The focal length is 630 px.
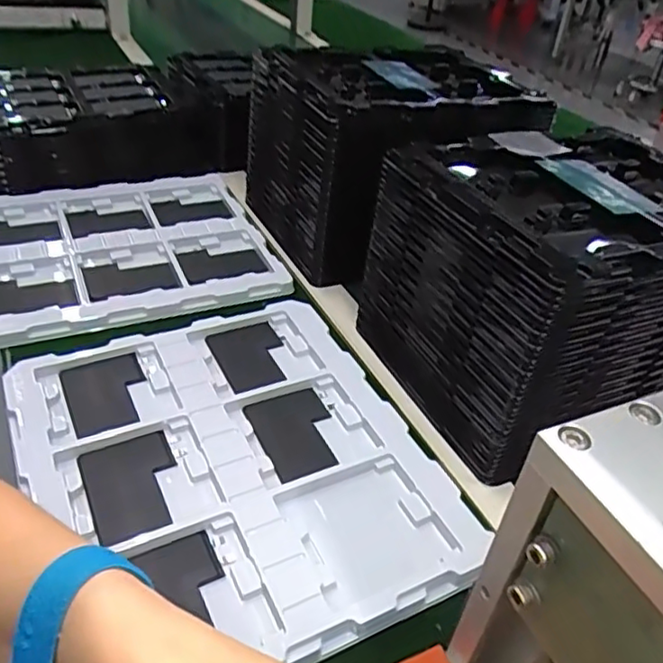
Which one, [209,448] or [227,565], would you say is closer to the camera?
[227,565]

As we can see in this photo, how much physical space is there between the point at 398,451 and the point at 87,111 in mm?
650

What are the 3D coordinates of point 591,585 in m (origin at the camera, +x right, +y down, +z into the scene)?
(0.078, 0.077, 0.189)

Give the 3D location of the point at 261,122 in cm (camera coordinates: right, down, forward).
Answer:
(-7.7, -23.0, 68.7)

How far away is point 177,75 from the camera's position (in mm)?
943

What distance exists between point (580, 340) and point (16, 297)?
554mm

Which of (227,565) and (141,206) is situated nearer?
(227,565)

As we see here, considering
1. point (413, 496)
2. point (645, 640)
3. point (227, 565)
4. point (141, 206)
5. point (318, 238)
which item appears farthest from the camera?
point (141, 206)

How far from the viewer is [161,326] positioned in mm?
591

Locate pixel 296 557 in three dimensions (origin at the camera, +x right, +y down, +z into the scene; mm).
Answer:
(-23, 146, 407)

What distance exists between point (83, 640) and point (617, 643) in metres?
0.165

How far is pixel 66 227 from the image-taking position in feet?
2.463

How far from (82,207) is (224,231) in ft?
0.615

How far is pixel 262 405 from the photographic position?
1.715ft

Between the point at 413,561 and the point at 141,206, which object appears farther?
the point at 141,206

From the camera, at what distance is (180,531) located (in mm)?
417

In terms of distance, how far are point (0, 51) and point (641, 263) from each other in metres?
1.435

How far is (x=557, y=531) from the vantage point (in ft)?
0.651

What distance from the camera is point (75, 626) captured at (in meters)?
0.207

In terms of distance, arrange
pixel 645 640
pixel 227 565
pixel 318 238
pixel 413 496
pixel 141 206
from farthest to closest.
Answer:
pixel 141 206
pixel 318 238
pixel 413 496
pixel 227 565
pixel 645 640

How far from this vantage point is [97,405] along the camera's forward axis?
1.757 feet

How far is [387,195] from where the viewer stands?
0.541 meters

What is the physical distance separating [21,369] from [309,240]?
12.32 inches
